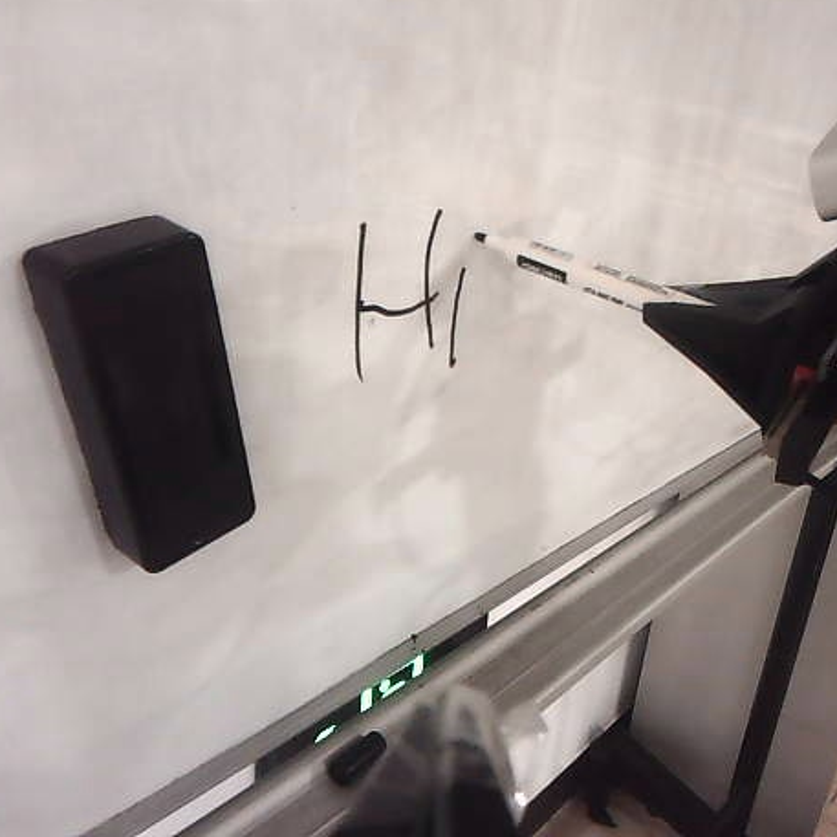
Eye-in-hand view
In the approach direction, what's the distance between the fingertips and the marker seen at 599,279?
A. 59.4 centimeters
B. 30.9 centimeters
B
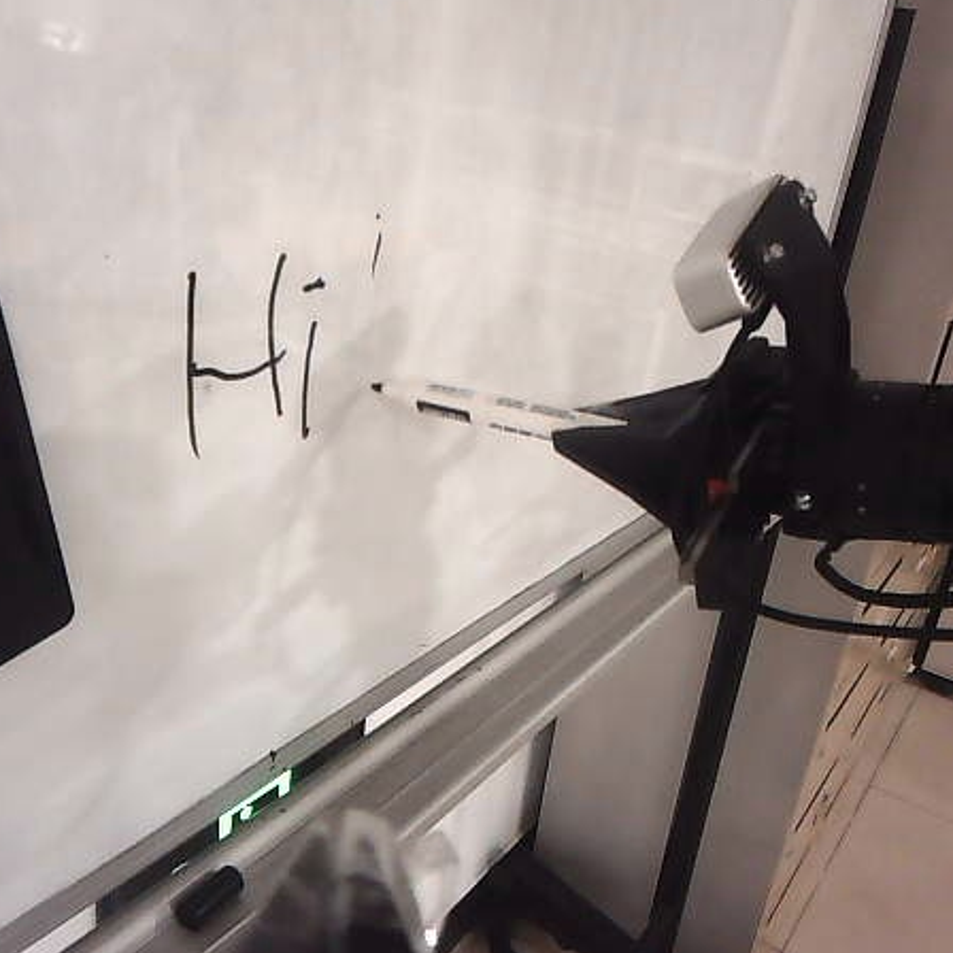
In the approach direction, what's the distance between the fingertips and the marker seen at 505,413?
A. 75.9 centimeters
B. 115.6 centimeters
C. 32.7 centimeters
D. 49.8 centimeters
C
